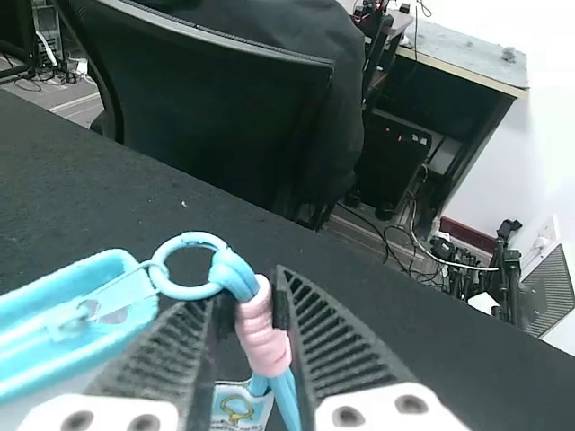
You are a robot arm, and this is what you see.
Q1. how far between the pink bead at (259, 337) and the black office chair at (225, 108)
(in cm) Number only.
A1. 51.1

Q2. Depth estimate for the point at (135, 408), please. (in cm) Number only.
A2. 7.4

Q3. Tell me the distance from the viewpoint to the pink bead at (259, 337). (in cm) Number only.
A3. 13.3

Q4. What's the depth of the black office chair at (225, 108) in this frame? (in cm) Number only.
A4. 60.0

Q5. At what distance from the camera does the point at (482, 114) appear? (in cm) Number only.
A5. 129.2

